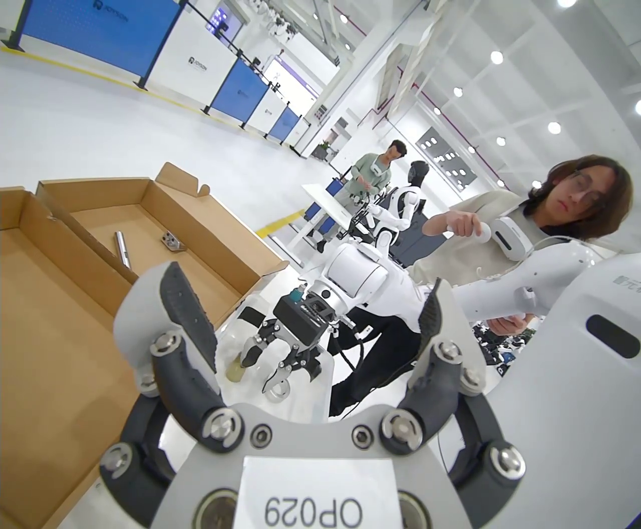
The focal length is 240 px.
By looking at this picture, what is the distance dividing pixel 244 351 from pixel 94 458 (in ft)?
0.667

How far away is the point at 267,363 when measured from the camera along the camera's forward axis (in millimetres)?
457

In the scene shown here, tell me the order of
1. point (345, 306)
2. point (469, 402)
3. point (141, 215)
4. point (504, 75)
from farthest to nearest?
point (504, 75)
point (141, 215)
point (345, 306)
point (469, 402)

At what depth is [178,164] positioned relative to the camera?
2.100 meters

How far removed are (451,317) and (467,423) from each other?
3.9cm

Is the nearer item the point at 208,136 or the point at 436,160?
the point at 208,136

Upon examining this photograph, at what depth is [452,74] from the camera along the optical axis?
15.477 feet

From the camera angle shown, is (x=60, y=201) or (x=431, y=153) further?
(x=431, y=153)

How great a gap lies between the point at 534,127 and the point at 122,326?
21.043 feet

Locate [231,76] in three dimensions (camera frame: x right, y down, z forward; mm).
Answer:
(-1213, -2908, 3489)

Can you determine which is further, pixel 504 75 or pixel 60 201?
pixel 504 75

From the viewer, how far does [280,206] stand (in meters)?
3.150

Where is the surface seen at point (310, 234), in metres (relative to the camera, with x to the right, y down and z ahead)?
(-0.018, -0.452, 3.112)

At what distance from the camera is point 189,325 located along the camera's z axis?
88 mm

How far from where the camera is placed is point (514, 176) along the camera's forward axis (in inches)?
220.33

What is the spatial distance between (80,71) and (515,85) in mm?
6097

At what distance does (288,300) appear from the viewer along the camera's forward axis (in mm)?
298

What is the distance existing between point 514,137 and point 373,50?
339.0 centimetres

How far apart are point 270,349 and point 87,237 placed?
349 millimetres

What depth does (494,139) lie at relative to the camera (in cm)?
527.1

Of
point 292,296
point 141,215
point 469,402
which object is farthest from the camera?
point 141,215

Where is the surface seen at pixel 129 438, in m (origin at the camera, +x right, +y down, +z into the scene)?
(-0.054, 0.050, 0.066)

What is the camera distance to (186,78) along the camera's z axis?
3.028 m
